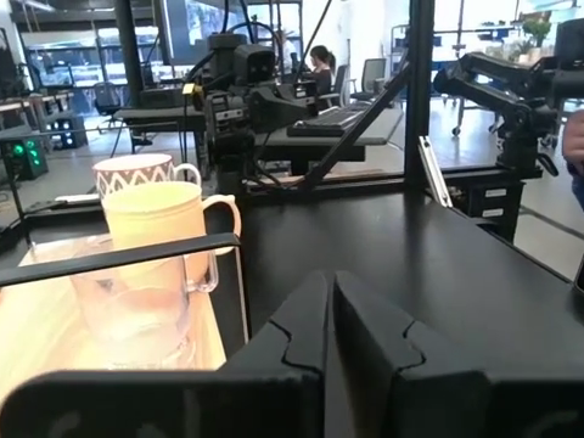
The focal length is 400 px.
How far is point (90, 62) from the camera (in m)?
4.542
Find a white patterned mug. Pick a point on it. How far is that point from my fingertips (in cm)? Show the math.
Where the fingertips would meet: at (330, 291), depth ≈ 11.0 cm
White patterned mug: at (127, 170), depth ≈ 41.1 cm
Forward = object depth - fingertip depth = 41.1 - 11.0 = 30.1 cm
Right of the fingertips ≈ -18.5 cm
Down from the fingertips ≈ -7.4 cm
Straight-line distance = sqrt(forward^2 + right^2 + down^2) = sqrt(30.1^2 + (-18.5)^2 + (-7.4)^2) = 36.1 cm
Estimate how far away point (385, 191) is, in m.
0.794
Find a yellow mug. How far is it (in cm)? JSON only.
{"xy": [153, 212], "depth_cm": 33.5}
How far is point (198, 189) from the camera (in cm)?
38.7
